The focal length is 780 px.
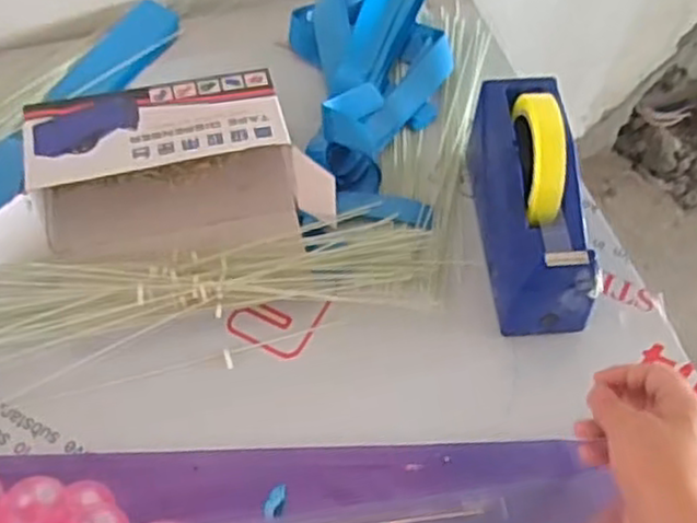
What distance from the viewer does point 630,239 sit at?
4.038ft

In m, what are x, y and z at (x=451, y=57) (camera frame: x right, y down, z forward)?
(0.104, -0.202, 0.805)

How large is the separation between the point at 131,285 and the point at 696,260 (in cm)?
92.2

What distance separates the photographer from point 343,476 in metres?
0.56

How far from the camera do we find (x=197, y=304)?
0.63 metres

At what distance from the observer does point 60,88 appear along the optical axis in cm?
77.5

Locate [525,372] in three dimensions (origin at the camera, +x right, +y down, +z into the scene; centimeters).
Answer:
(14.3, 9.0, 62.0)

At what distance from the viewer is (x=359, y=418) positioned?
24.26 inches

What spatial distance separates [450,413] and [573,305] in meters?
0.13

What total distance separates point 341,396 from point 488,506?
5.77 inches

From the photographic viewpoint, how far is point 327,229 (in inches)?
26.95

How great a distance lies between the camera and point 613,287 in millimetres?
671

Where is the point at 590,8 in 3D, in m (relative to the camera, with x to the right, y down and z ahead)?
(0.316, -0.327, 1.047)

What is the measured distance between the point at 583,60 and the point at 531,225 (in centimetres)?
60.5

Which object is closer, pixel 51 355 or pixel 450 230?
pixel 51 355

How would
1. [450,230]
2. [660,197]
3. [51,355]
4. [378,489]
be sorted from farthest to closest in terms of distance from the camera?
1. [660,197]
2. [450,230]
3. [51,355]
4. [378,489]

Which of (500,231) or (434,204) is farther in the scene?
(434,204)

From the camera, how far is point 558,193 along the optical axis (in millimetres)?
596

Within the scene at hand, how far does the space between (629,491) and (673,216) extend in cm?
92.5

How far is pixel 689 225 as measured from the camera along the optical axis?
125.8 cm

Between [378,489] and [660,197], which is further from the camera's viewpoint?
[660,197]

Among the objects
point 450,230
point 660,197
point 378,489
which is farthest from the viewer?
point 660,197

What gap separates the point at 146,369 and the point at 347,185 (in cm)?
24.1
